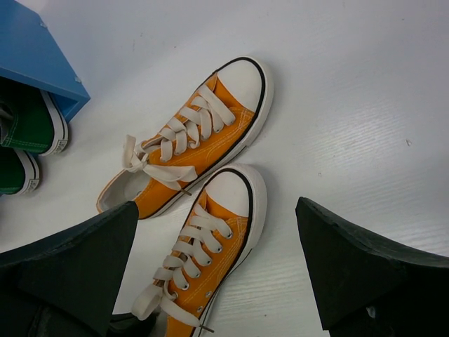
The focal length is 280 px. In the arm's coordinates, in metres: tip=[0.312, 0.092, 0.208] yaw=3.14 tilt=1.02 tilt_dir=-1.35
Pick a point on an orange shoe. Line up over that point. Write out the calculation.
Orange shoe: at (222, 119)
Where the gripper would land: (277, 202)
Offset right in the picture ≈ -0.045 m
Offset up in the picture ≈ 0.088 m
Picture right, in the arm's axes = (cos(yaw), sin(yaw)) = (cos(3.14), sin(3.14)) = (-1.000, 0.002)
Picture up, in the arm's axes = (-sin(yaw), cos(yaw)) = (-0.002, -1.000)
Move = offset right * picture right + offset up * picture up = -0.045 * (-1.000, 0.002) + 0.088 * (-0.002, -1.000) = (0.045, -0.088) m
Target = tip + move = (0.312, 0.092) + (0.045, -0.088) = (0.357, 0.004) m
Length of the move = sqrt(0.045^2 + (-0.088)^2) = 0.099 m
Already lined up (within 0.02 m)? 0.099 >= 0.02, so no
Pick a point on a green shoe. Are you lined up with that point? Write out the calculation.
Green shoe: at (33, 126)
Where the gripper would land: (277, 202)
Offset right in the picture ≈ -0.316 m
Offset up in the picture ≈ 0.107 m
Picture right, in the arm's axes = (cos(yaw), sin(yaw)) = (cos(3.14), sin(3.14)) = (-1.000, 0.002)
Picture up, in the arm's axes = (-sin(yaw), cos(yaw)) = (-0.002, -1.000)
Move = offset right * picture right + offset up * picture up = -0.316 * (-1.000, 0.002) + 0.107 * (-0.002, -1.000) = (0.316, -0.108) m
Target = tip + move = (0.312, 0.092) + (0.316, -0.108) = (0.628, -0.016) m
Length of the move = sqrt(0.316^2 + (-0.108)^2) = 0.334 m
Lined up (within 0.02 m)? 0.334 >= 0.02, so no
